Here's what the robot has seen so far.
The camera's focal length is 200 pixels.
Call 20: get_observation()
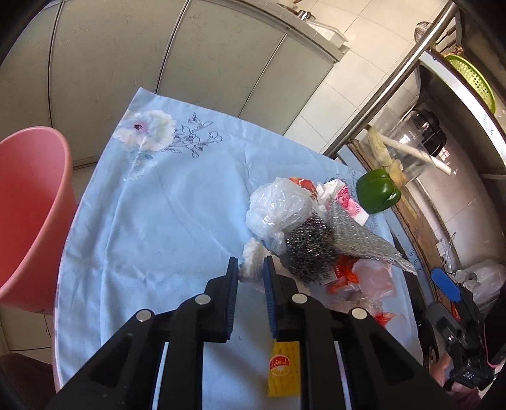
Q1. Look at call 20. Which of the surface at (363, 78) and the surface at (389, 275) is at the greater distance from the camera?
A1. The surface at (363, 78)

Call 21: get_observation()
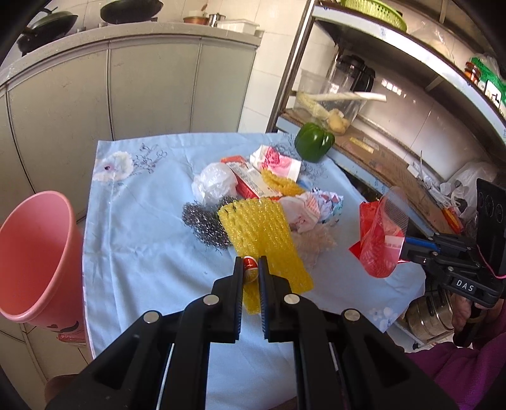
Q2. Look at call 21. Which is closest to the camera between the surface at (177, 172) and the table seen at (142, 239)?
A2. The table seen at (142, 239)

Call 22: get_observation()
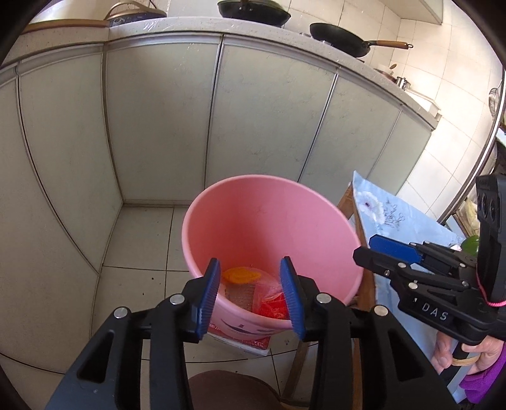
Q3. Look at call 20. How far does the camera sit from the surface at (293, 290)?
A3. 3.5in

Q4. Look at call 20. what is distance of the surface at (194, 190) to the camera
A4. 7.5in

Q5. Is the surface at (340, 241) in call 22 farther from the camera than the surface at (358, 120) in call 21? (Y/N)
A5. N

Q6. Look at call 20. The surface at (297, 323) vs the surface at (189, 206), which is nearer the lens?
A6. The surface at (297, 323)

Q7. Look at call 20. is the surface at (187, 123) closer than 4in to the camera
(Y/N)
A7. N

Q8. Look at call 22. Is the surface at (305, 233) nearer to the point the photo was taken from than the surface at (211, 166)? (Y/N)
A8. Y

